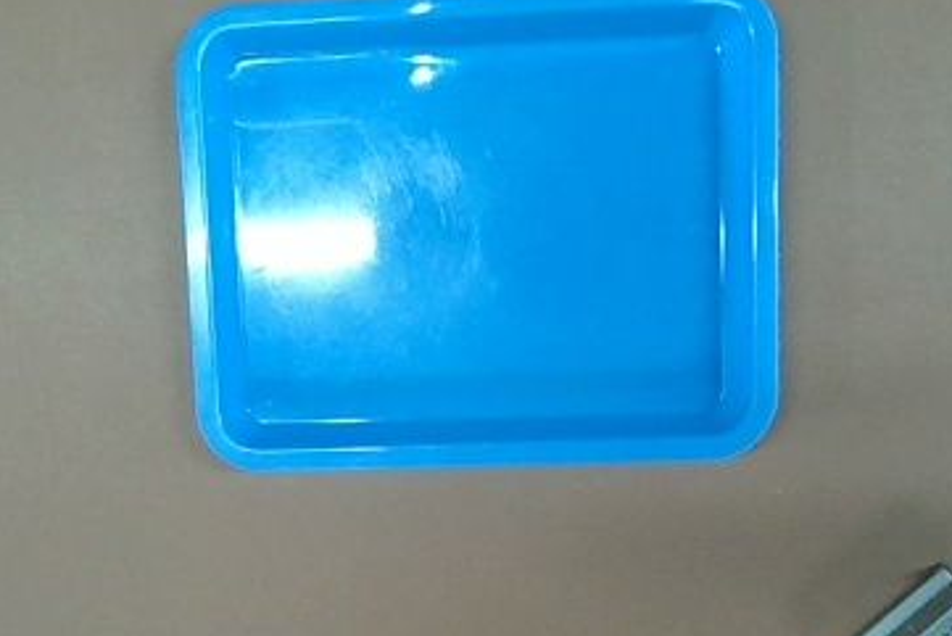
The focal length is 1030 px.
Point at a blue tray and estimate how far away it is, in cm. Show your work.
Pixel: (481, 212)
Opposite edges: (189, 233), (777, 216)
Size in pixels = sqrt((777 - 189)**2 + (233 - 216)**2) = 588 px
Physical size ~ 33.2 cm
Distance from the camera = focal length * physical size / size in pixels = 1030 * 33.2 / 588 = 58.2 cm
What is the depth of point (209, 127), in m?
0.585
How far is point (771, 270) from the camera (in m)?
0.568
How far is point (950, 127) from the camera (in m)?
0.577
